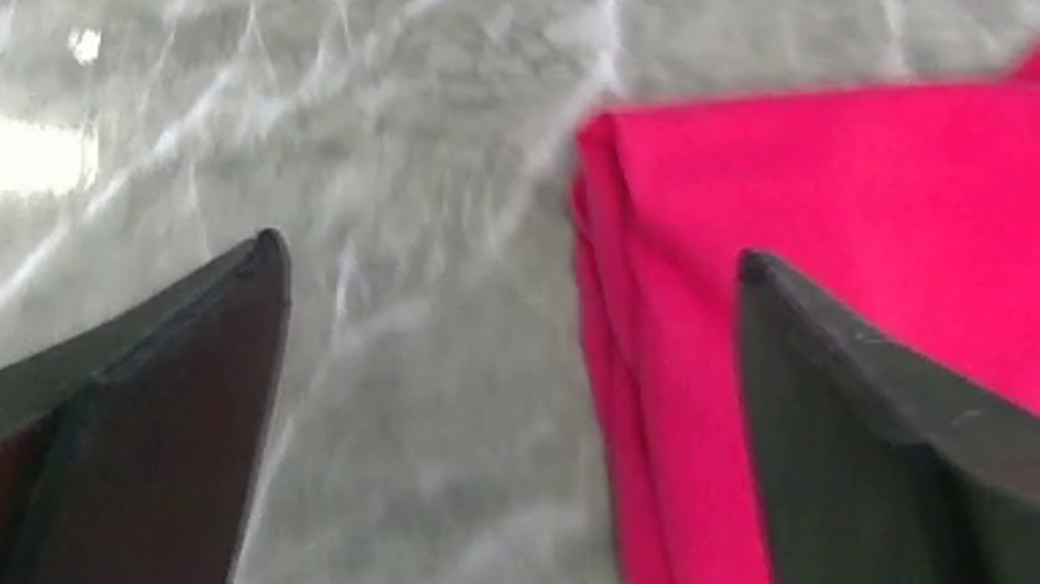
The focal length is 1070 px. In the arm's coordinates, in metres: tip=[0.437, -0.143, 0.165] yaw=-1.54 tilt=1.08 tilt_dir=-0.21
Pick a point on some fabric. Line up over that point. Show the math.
Fabric: pixel (1038, 224)
Spot straight below the gripper: (301, 277)
Offset right in the image ≈ 0.228 m
Offset up in the image ≈ 0.021 m
Image right, in the arm's axes = (cos(yaw), sin(yaw)) = (cos(-1.54), sin(-1.54)) = (0.031, -1.000)
Image up, in the arm's axes = (-sin(yaw), cos(yaw)) = (1.000, 0.031)
Move = offset right × image right + offset up × image up = 0.228 × (0.031, -1.000) + 0.021 × (1.000, 0.031) = (0.028, -0.227) m
New position = tip + move = (0.437, -0.143) + (0.028, -0.227) = (0.465, -0.370) m
Distance to move = √(0.028² + (-0.227)²) = 0.229 m
Already lined up (within 0.02 m)? 0.229 ≥ 0.02, so no
